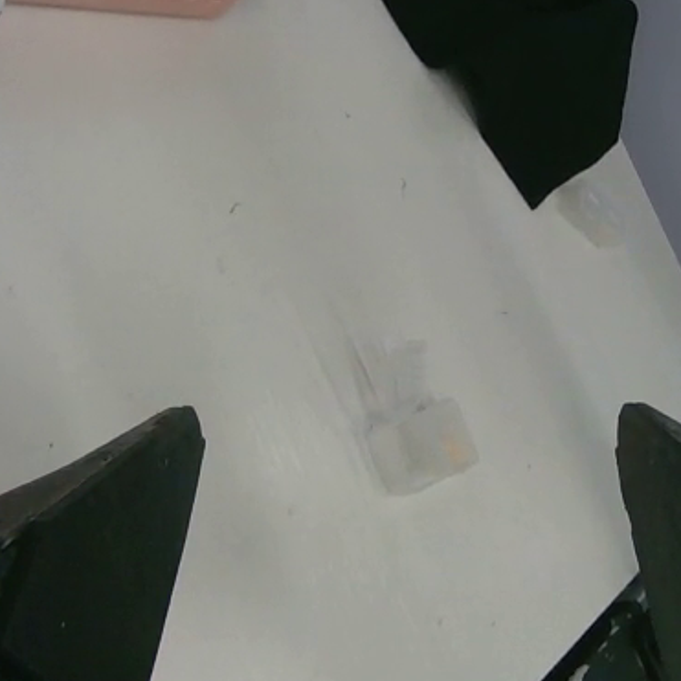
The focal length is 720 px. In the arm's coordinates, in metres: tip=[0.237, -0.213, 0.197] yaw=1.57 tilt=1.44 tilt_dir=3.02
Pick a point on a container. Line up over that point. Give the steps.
Container: pixel (415, 432)
Where the gripper would land: (96, 560)
Error right in the image ≈ 0.151 m
Error up in the image ≈ 0.085 m
Image right, in the arm's axes = (cos(yaw), sin(yaw)) = (cos(1.57), sin(1.57)) = (0.001, 1.000)
Image up, in the arm's axes = (-sin(yaw), cos(yaw)) = (-1.000, 0.001)
Move = error right × image right + error up × image up = 0.151 × (0.001, 1.000) + 0.085 × (-1.000, 0.001) = (-0.085, 0.151) m
Goal = tip + move = (0.237, -0.213) + (-0.085, 0.151) = (0.152, -0.062) m
Distance to move = √((-0.085)² + 0.151²) = 0.173 m
Already lined up (within 0.02 m)? 0.173 ≥ 0.02, so no
